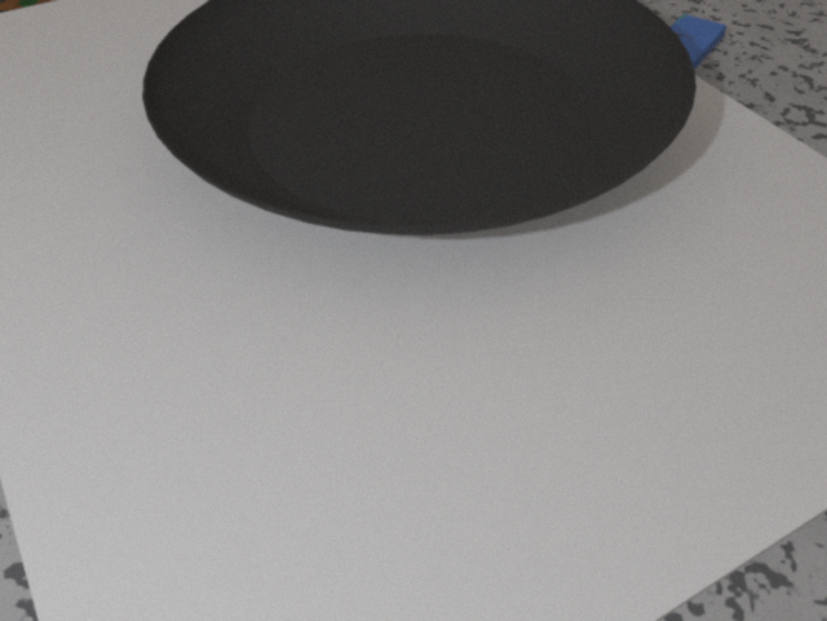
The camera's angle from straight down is 46 degrees.
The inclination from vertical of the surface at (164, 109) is 46 degrees.
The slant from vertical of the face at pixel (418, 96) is 90 degrees.
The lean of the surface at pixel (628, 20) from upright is 45 degrees.
